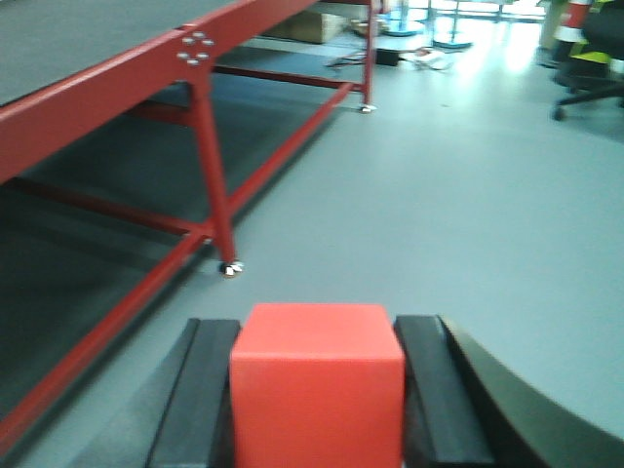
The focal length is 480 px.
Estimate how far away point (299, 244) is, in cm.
170.8
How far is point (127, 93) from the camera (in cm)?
100.9
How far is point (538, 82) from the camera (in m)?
2.804
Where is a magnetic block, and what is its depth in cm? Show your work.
Location: (317, 370)
Opposite edges: (230, 386), (403, 386)
Size in the image = 403 - 230 = 173 px
True size ≈ 3.5 cm
Distance = focal length * true size / size in the image = 480 * 3.5 / 173 = 9.7 cm
